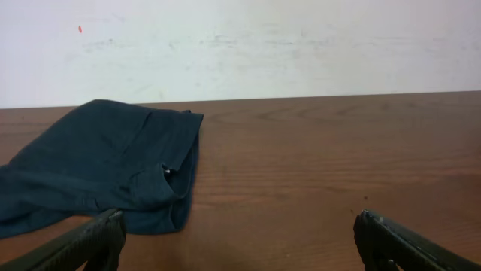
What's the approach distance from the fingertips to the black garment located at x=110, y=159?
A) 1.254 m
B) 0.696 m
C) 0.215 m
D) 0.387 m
C
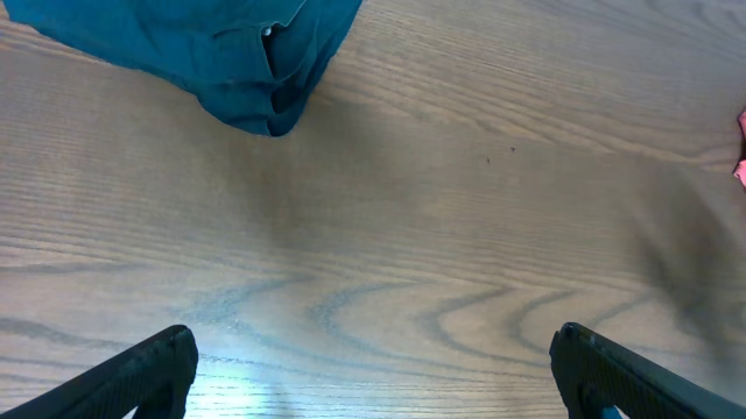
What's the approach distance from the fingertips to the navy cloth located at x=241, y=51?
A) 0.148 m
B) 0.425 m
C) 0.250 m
C
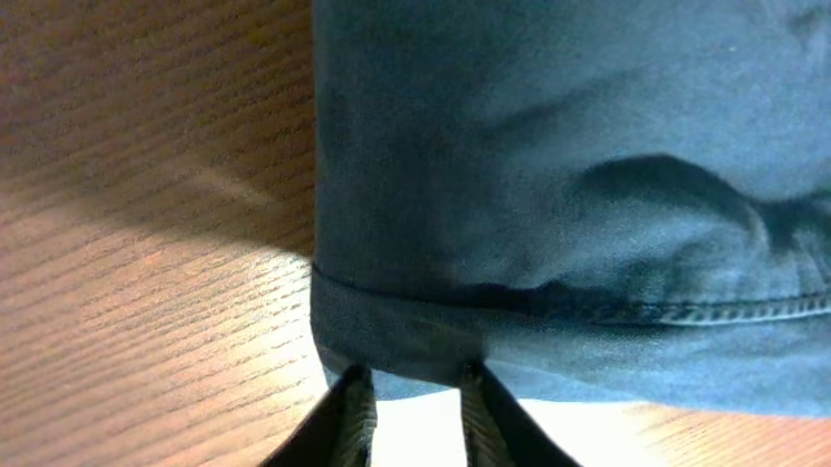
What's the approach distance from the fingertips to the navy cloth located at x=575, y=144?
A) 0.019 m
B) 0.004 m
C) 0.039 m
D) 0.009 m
C
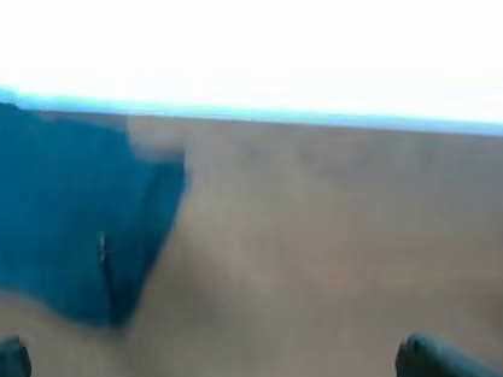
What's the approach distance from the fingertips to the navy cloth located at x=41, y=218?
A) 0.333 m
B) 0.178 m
A
